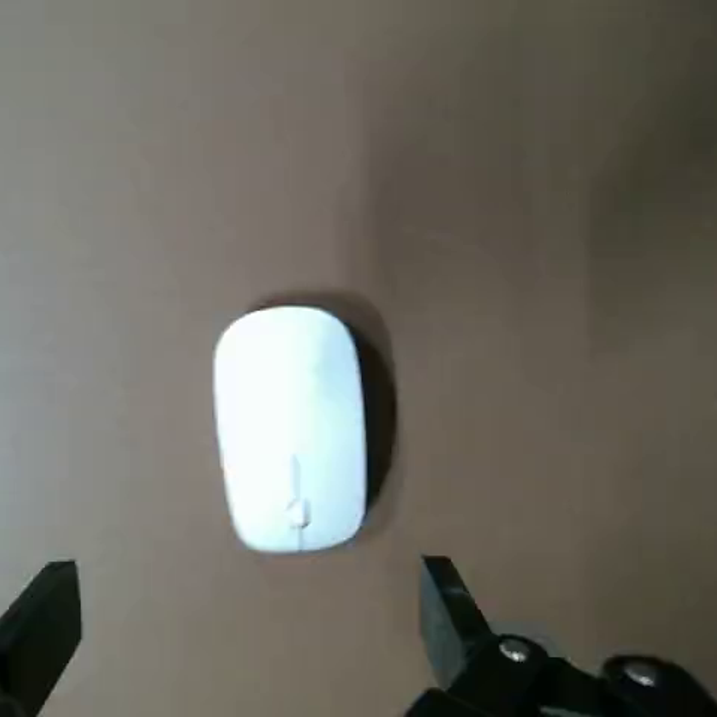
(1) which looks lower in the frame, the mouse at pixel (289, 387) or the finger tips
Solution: the finger tips
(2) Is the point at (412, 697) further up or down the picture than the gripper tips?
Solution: down
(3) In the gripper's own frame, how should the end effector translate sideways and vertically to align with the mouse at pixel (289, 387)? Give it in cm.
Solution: 1.0 to the right and 3.5 up
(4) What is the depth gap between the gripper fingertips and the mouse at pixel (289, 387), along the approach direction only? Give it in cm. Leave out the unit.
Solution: 7.9
